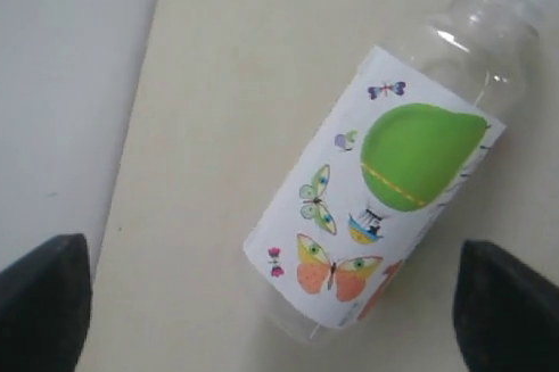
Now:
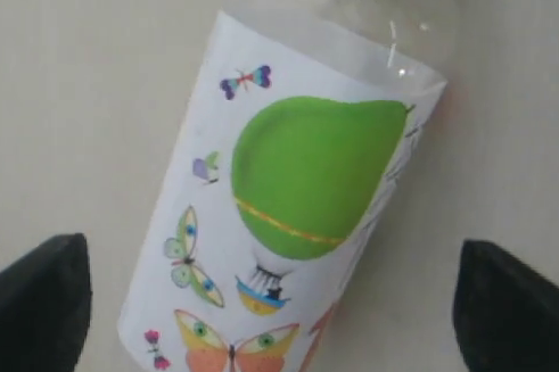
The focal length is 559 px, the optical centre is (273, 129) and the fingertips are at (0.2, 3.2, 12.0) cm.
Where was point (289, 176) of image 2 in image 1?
[403, 153]
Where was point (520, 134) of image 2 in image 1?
[553, 174]
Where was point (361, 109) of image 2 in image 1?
[459, 118]
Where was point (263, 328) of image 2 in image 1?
[360, 253]
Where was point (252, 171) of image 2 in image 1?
[378, 146]
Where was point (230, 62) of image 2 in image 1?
[378, 76]
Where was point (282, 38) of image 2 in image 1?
[416, 67]
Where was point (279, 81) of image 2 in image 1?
[409, 92]
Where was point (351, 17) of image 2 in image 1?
[460, 64]
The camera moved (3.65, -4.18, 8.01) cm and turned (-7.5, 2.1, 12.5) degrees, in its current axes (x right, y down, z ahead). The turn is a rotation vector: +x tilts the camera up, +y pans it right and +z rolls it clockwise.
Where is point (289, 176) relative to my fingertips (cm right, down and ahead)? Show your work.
In image 1: (403, 153)
Lens distortion: small
Without the rotation = (403, 153) rotated by (7.5, -2.1, -12.5) degrees = (377, 54)
Shift in y = 54 - 176 = -122 px
Pixels from centre = 54 - 129 = -75 px
Depth = (focal length · move down - pixels from centre · move ahead) / shift = (559 · (-4.18) - (-75) · 8.01) / (-122) = (-2336.62 - (-600.75)) / (-122) = -1735.87 / (-122) = 14.2 cm
Right of the camera = (x - centre x) · depth / focal length = (289 - 273) · 14.2 / 559 = 0.4 cm
Down from the camera = (y - centre y) · depth / focal length = (176 - 129) · 14.2 / 559 = 1.2 cm
Offset = (right, down, depth) - fingertips = (0.4, 1.2, 14.2) - (0.2, 3.2, 12.0) = (0.2, -2.0, 2.2) cm
Between the fingers? no
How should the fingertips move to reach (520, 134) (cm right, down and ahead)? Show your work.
In image 1: (553, 174)
Lens distortion: small
Without the rotation = (553, 174) rotated by (7.5, -2.1, -12.5) degrees = (524, 42)
Shift in y = 42 - 134 = -92 px
Pixels from centre = 42 - 129 = -87 px
Depth = (focal length · move down - pixels from centre · move ahead) / shift = (559 · (-4.18) - (-87) · 8.01) / (-92) = (-2336.62 - (-696.87)) / (-92) = -1639.75 / (-92) = 17.8 cm
Right of the camera = (x - centre x) · depth / focal length = (520 - 273) · 17.8 / 559 = 7.9 cm
Down from the camera = (y - centre y) · depth / focal length = (134 - 129) · 17.8 / 559 = 0.2 cm
Offset = (right, down, depth) - fingertips = (7.9, 0.2, 17.8) - (0.2, 3.2, 12.0) = (7.7, -3.0, 5.8) cm
Between the fingers? no
